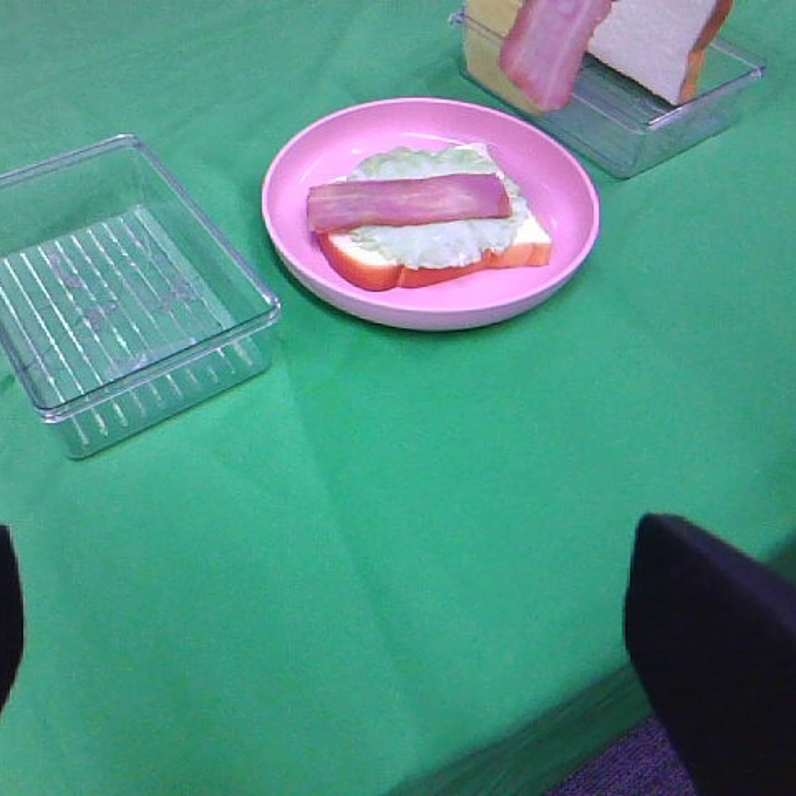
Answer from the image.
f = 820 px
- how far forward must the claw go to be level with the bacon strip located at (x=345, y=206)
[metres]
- 0.406 metres
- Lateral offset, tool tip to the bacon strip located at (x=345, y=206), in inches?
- right 0.8 inches
